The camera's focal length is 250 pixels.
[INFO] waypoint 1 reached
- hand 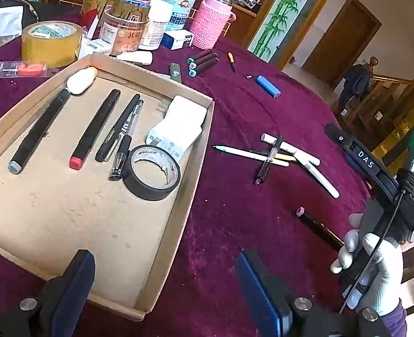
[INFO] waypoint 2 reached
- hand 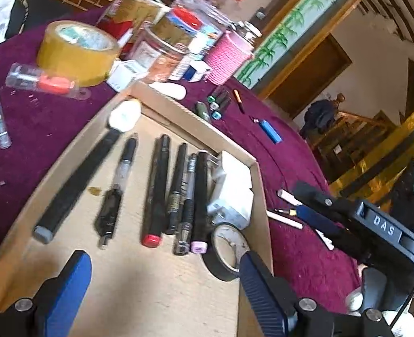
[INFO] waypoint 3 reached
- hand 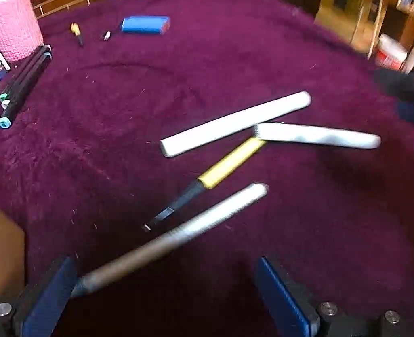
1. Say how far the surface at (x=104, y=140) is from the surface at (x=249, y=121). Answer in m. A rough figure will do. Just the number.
0.12
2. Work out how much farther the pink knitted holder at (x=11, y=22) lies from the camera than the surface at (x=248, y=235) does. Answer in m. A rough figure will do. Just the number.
0.09
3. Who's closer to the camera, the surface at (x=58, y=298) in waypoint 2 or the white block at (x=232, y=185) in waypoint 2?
surface at (x=58, y=298) in waypoint 2
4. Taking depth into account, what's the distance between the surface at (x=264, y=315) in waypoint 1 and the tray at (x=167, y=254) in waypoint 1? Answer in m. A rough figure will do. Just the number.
0.13
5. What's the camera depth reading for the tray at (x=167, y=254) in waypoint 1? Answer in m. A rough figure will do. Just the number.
0.19
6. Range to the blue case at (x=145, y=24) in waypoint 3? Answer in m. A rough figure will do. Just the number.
0.31
